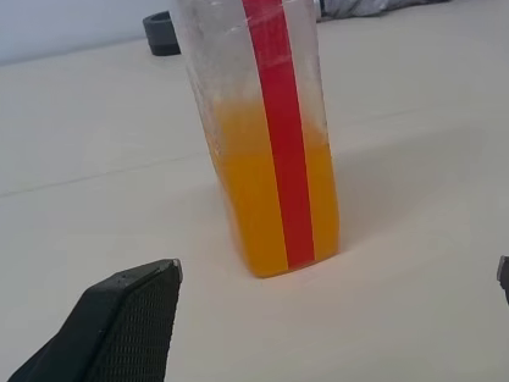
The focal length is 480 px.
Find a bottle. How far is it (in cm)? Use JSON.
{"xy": [243, 11], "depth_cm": 15.6}
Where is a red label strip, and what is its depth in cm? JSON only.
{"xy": [292, 178], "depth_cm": 18.6}
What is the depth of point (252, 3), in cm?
15.5
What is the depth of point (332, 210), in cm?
19.8
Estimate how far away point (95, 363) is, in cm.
6.3
